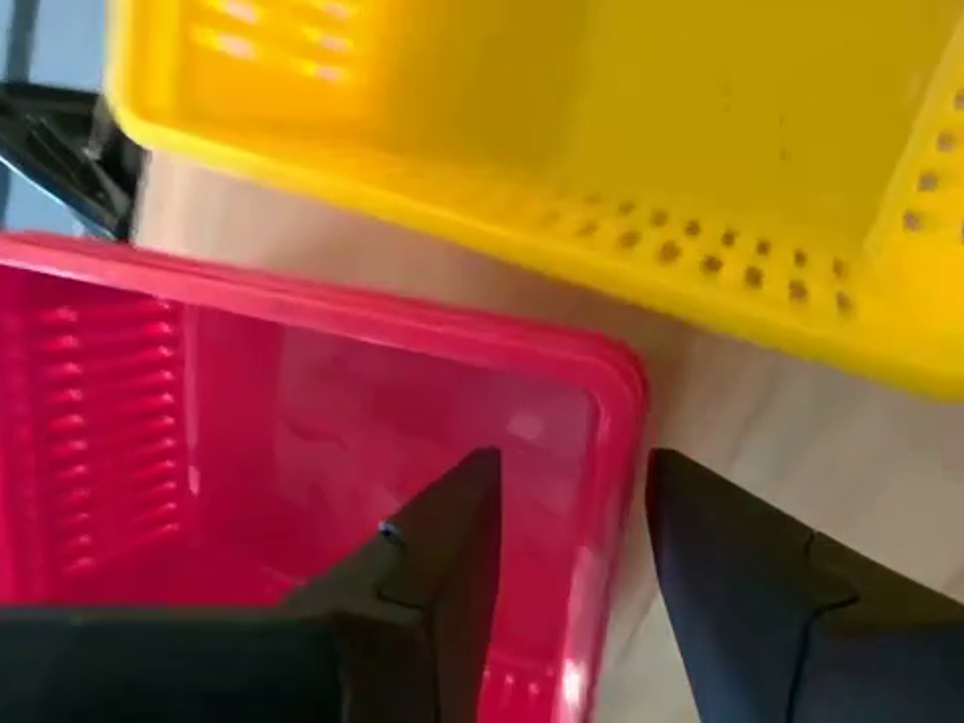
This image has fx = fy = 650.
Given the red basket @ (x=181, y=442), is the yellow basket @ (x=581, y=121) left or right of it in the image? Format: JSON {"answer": "right"}
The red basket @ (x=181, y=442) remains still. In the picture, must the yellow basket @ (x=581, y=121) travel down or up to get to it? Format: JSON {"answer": "down"}
